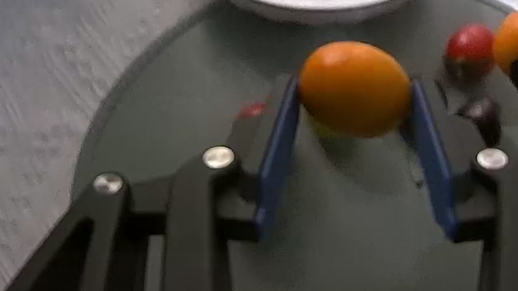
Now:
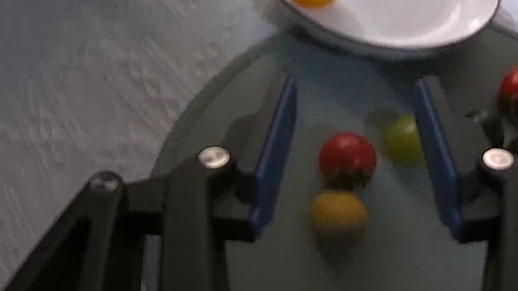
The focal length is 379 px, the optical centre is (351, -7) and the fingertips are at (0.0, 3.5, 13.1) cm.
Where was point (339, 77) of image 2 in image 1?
[268, 43]
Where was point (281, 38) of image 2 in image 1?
[210, 9]
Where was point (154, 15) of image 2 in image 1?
out of view
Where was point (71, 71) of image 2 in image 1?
[15, 60]
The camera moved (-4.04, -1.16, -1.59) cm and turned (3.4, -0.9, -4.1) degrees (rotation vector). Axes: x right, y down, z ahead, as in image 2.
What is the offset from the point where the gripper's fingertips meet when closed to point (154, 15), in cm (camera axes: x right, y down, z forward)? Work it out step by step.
Same point in image 1: out of view, so can't triangulate
Depth by eye: about 23.2 cm
Right of the camera: about -13.4 cm
Down from the camera: about 1.5 cm
From the fingertips = (right, down, depth) - fingertips = (-13.4, 1.5, 23.2) - (0.0, 3.5, 13.1) = (-13.4, -2.0, 10.1) cm
Would the fingertips close on that exact spot? no
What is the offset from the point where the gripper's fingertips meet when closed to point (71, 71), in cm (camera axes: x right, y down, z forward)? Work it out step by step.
Same point in image 1: (15, 60)
Lens distortion: too large to triangulate
Depth by eye: about 18.3 cm
Right of the camera: about -17.3 cm
Down from the camera: about 4.9 cm
From the fingertips = (right, down, depth) - fingertips = (-17.3, 4.9, 18.3) - (0.0, 3.5, 13.1) = (-17.3, 1.4, 5.2) cm
Would the fingertips close on that exact spot? no
